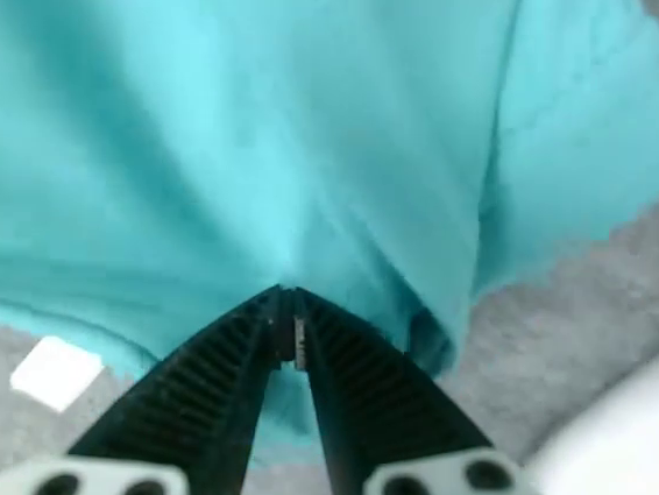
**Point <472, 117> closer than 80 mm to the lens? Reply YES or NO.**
NO

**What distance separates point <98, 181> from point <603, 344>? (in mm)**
~135 mm

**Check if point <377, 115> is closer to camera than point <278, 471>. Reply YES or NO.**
YES

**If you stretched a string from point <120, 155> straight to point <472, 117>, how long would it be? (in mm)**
~80 mm

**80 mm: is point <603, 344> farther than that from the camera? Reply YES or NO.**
YES

